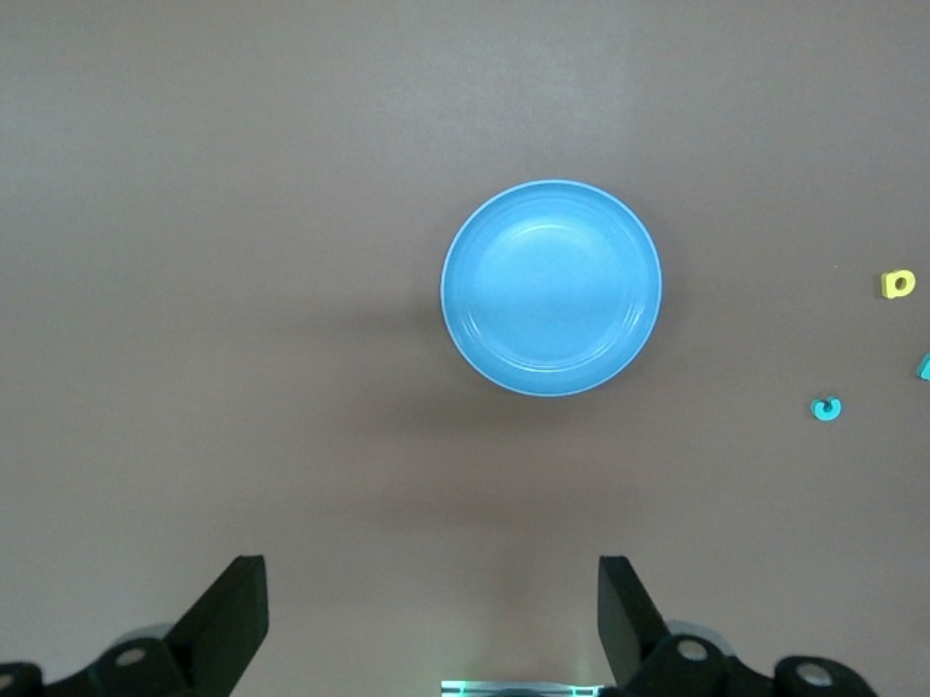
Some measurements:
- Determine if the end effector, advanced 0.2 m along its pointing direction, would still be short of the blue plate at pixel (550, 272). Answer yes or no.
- yes
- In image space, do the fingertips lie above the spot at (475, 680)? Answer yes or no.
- yes
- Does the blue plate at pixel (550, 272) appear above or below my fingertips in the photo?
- above
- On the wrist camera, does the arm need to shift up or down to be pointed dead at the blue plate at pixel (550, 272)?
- up
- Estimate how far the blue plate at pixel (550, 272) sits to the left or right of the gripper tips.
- right 0.084 m
